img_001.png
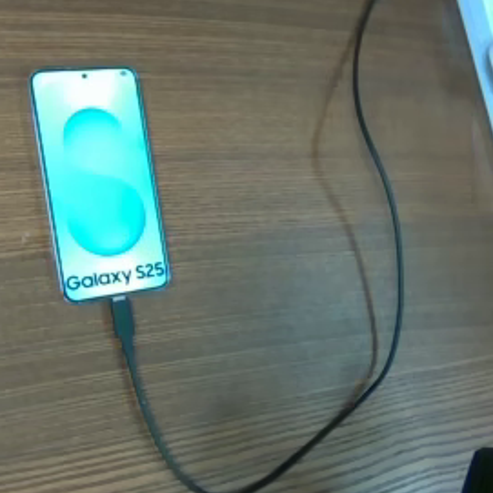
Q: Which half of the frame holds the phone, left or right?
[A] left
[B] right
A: [A] left
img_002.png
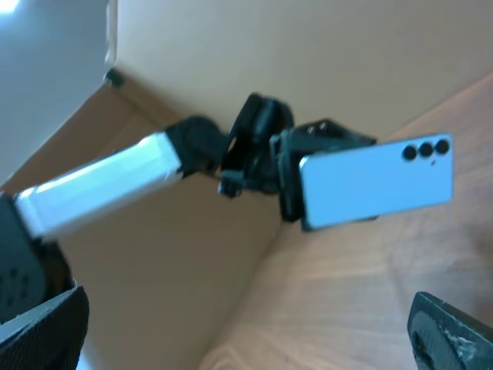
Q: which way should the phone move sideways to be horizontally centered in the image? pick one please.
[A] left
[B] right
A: [A] left
